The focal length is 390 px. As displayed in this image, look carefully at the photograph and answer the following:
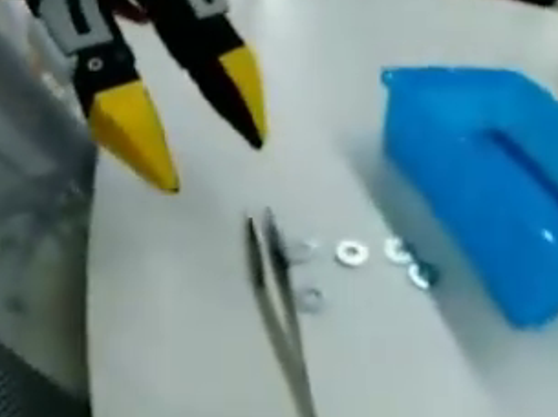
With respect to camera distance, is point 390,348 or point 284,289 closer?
point 390,348

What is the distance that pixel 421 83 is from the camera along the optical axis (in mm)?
229

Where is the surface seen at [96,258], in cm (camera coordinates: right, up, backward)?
(-9.9, -2.5, -19.0)

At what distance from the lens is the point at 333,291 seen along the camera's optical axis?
170mm

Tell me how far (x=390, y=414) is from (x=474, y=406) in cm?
3.6

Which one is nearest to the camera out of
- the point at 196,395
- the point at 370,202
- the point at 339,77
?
the point at 196,395

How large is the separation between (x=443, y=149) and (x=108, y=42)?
0.529ft

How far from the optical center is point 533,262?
0.421 ft

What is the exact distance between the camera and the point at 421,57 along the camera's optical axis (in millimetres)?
385

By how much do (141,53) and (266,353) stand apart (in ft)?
1.324

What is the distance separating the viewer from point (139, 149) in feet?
0.450

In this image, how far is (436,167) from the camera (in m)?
0.190

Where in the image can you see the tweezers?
(277,320)

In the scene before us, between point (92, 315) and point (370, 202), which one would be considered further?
point (370, 202)

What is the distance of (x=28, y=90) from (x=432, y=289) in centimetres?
29.4

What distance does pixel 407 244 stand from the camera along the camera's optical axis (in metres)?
0.188

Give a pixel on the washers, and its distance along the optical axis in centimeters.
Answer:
(354,253), 18.7 centimeters

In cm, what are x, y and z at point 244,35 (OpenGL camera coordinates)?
(-4.6, 21.3, -44.3)

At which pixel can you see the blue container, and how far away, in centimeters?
[531, 191], 21.3 centimeters

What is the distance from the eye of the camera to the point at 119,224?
0.684 ft
